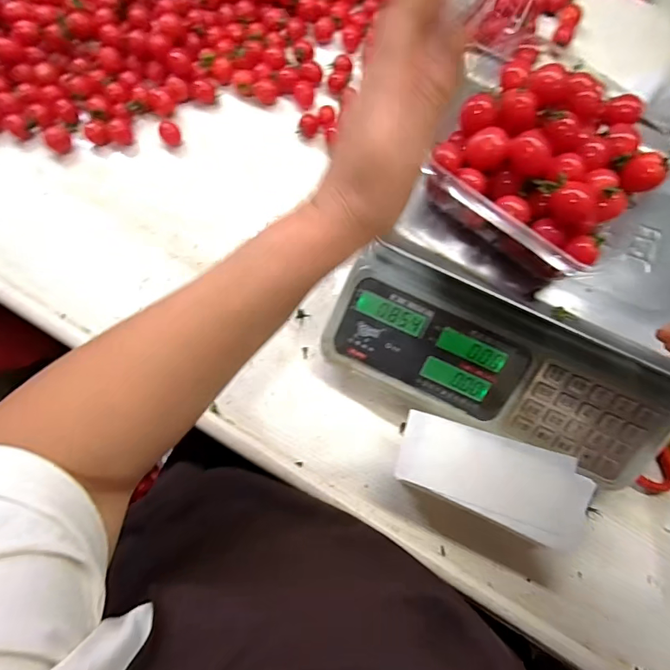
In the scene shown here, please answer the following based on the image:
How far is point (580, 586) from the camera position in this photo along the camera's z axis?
423 mm

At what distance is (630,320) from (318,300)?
29.9 centimetres

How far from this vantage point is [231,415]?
446 millimetres

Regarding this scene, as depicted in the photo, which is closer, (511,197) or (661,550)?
(511,197)

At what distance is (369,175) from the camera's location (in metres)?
0.234

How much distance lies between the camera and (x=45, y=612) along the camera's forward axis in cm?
18.2

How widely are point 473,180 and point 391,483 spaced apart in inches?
11.62

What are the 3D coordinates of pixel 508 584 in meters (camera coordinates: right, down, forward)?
(0.170, 0.244, 0.421)

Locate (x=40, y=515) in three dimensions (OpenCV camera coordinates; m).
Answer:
(-0.143, 0.088, 0.209)

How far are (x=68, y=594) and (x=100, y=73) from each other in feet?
1.867

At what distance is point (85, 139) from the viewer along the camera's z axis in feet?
1.684

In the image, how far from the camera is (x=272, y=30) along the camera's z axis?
555 millimetres

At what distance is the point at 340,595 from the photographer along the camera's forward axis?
0.268 meters

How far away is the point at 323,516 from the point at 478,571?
0.169 m

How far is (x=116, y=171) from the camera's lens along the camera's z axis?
0.511 m

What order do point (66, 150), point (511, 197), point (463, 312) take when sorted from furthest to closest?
point (66, 150) → point (463, 312) → point (511, 197)

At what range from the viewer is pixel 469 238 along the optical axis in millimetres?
380

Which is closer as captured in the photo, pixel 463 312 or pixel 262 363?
pixel 463 312

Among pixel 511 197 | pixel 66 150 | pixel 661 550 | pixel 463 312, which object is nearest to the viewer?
pixel 511 197

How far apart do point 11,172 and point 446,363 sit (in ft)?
1.768

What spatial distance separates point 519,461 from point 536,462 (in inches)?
0.55

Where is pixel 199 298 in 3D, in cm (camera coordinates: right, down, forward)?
(-7.7, -2.1, 24.5)

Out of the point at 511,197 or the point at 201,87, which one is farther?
the point at 201,87
